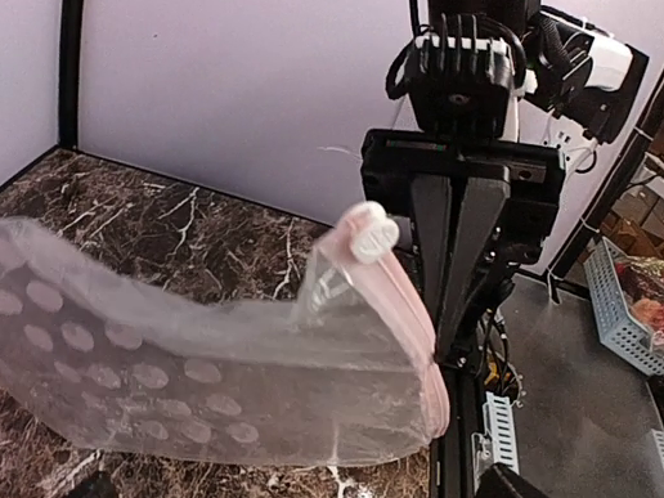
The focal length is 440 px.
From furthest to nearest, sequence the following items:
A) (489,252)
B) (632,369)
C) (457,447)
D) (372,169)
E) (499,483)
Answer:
(632,369) > (457,447) > (372,169) > (489,252) > (499,483)

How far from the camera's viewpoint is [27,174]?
0.620 meters

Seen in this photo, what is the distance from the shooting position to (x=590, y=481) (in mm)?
476

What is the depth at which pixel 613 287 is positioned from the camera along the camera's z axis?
0.733m

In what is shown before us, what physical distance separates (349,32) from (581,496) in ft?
2.410

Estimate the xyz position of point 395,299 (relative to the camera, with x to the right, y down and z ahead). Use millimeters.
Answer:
(20, 15, 134)

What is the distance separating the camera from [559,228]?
77.0cm

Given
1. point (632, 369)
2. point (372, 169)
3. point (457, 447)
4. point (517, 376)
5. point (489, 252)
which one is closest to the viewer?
point (489, 252)

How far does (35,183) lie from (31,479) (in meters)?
0.501

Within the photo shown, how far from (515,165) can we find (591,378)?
2.061ft

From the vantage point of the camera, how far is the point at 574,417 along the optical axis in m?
0.562

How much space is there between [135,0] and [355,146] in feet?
1.508

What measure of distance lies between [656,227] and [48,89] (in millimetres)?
4208

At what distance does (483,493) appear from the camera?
9.2 cm

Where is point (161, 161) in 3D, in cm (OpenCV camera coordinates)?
(-32.4, -17.0, 79.3)

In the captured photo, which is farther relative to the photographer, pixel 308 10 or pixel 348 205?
pixel 348 205

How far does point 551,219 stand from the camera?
0.677 ft

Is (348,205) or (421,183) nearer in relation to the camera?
(421,183)

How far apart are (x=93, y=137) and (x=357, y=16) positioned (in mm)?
561

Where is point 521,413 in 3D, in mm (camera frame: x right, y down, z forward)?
(264, 221, 541)

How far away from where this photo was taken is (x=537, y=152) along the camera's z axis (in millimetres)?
189

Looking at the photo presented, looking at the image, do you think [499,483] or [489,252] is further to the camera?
[489,252]

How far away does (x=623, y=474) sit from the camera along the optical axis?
49.7 cm
